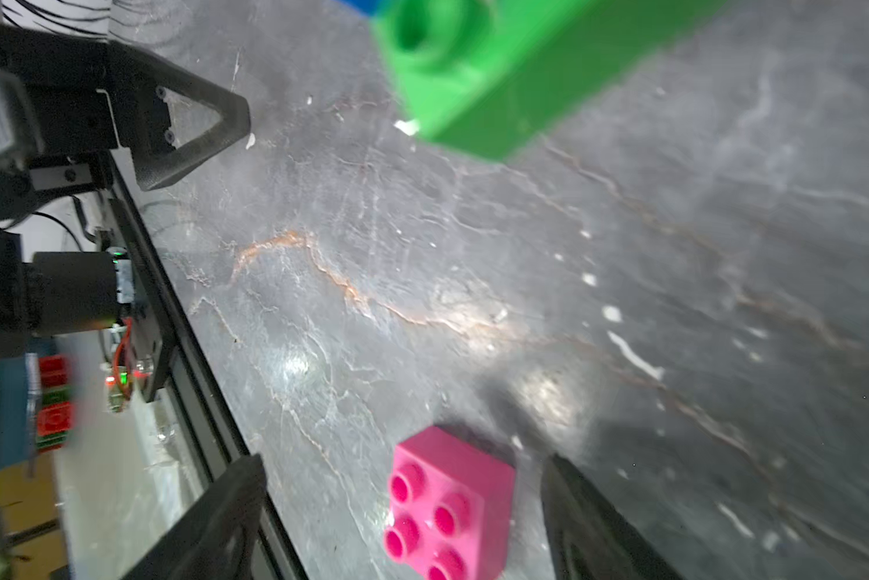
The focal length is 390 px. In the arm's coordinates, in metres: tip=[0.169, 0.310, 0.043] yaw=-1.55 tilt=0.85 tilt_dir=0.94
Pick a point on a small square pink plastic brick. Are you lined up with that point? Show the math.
Small square pink plastic brick: at (451, 485)
Going straight down, the gripper lands at: (484, 429)
Offset right in the image ≈ 0.001 m
Offset up in the image ≈ -0.009 m
Image right, in the arm's axes = (cos(yaw), sin(yaw)) = (cos(-1.55), sin(-1.55)) = (0.021, -1.000)
Image up, in the arm's axes = (-sin(yaw), cos(yaw)) = (1.000, 0.021)
Move = offset right * image right + offset up * image up = 0.001 * (0.021, -1.000) + (-0.009) * (1.000, 0.021) = (-0.009, -0.001) m
New position = tip + move = (0.169, 0.310) + (-0.009, -0.001) = (0.160, 0.309) m
Length of the move = sqrt((-0.009)^2 + (-0.001)^2) = 0.009 m
Lined up (within 0.02 m)? 0.009 < 0.02, so yes
